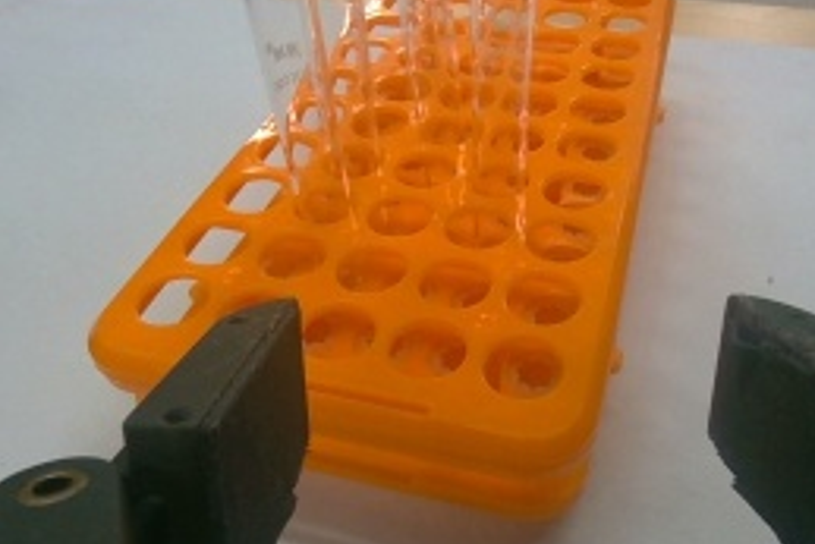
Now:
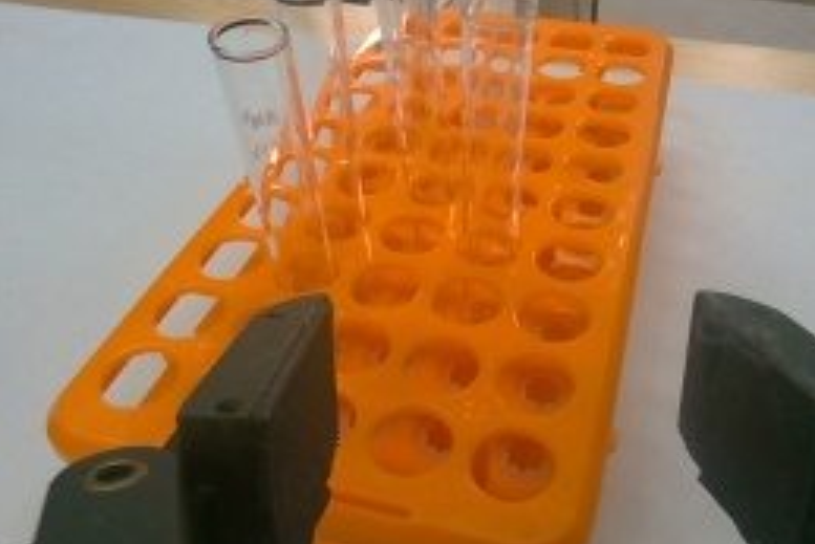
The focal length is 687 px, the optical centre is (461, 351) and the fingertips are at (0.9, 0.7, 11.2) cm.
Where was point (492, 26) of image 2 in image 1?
out of view
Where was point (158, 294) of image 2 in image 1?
[187, 227]
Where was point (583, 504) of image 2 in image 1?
[589, 403]
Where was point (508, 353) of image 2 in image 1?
[517, 272]
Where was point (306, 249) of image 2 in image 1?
[326, 186]
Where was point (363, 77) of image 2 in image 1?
[376, 31]
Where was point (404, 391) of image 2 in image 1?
[419, 306]
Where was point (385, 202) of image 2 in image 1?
[399, 142]
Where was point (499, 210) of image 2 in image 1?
[507, 149]
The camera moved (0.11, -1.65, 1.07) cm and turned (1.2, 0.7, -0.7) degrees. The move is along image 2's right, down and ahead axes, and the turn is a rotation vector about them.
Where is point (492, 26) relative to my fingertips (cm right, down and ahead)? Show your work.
Match in image 1: out of view, so can't triangulate
Depth by eye ≈ 15.9 cm
Right of the camera = (x - centre x) · depth / focal length = (492 - 461) · 15.9 / 687 = 0.7 cm
Down from the camera = (y - centre y) · depth / focal length = (26 - 351) · 15.9 / 687 = -7.5 cm
Offset = (right, down, depth) - fingertips = (0.7, -7.5, 15.9) - (0.9, 0.7, 11.2) = (-0.2, -8.2, 4.7) cm
Between the fingers? no
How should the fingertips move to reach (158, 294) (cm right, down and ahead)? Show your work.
Match in image 1: (187, 227)
Lens distortion: small
Corrected for the turn = (187, 227) rotated by (-1.2, -0.7, 0.7) degrees = (180, 238)
Shift in y = 238 - 294 = -56 px
Pixels from centre = 238 - 351 = -113 px
Depth = (focal length · move down - pixels from centre · move ahead) / shift = (687 · (-1.65) - (-113) · 1.07) / (-56) = (-1133.55 - (-120.91)) / (-56) = -1012.64 / (-56) = 18.1 cm
Right of the camera = (x - centre x) · depth / focal length = (158 - 461) · 18.1 / 687 = -8.0 cm
Down from the camera = (y - centre y) · depth / focal length = (294 - 351) · 18.1 / 687 = -1.5 cm
Offset = (right, down, depth) - fingertips = (-8.0, -1.5, 18.1) - (0.9, 0.7, 11.2) = (-8.9, -2.2, 6.9) cm
Between the fingers? no
